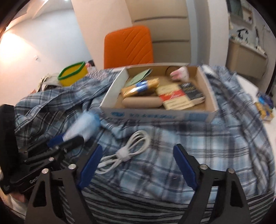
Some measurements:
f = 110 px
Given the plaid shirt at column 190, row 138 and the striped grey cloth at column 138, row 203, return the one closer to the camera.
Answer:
Closer: the striped grey cloth
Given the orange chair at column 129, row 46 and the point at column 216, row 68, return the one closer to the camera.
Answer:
Closer: the point at column 216, row 68
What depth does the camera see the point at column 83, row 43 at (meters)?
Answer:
That's 2.382 meters.
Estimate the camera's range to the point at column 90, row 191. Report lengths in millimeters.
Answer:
The camera is 111 millimeters from the point at column 90, row 191.
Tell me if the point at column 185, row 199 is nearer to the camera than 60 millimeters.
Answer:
no
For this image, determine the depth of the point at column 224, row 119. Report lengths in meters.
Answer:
Maybe 0.174 meters.
